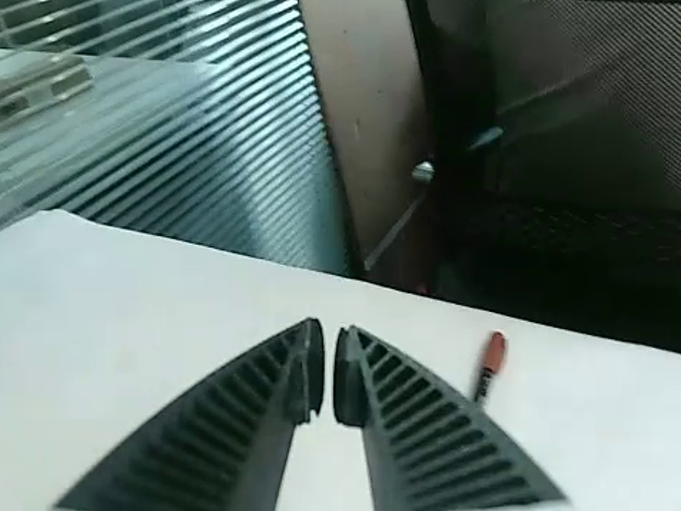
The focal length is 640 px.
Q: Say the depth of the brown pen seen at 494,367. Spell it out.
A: Forty-six centimetres
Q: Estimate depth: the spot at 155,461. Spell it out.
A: Ten centimetres
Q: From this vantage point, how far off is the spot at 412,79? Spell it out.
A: One hundred twenty-two centimetres
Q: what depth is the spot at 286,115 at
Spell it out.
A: One hundred seven centimetres
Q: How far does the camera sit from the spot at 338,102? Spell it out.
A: One hundred nine centimetres
